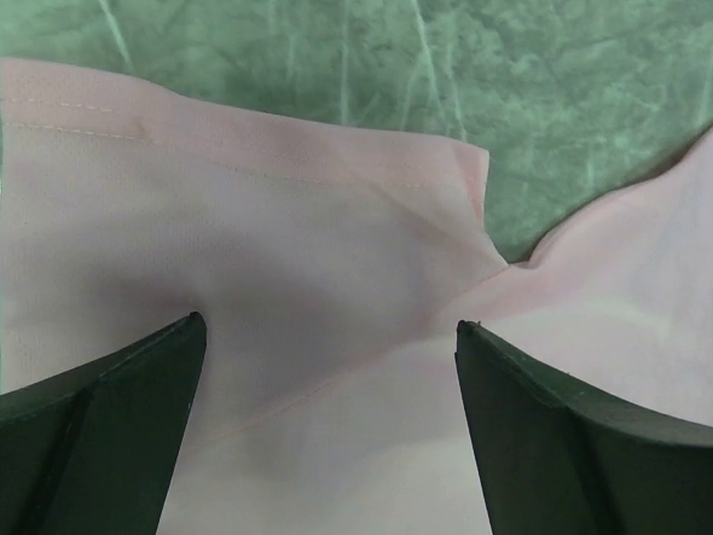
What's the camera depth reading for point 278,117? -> 15.1 centimetres.
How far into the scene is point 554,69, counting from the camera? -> 19.6 centimetres.
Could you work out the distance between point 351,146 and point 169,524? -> 14.5 centimetres.
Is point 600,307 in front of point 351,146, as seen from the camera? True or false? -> False.
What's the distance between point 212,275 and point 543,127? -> 14.7 centimetres.
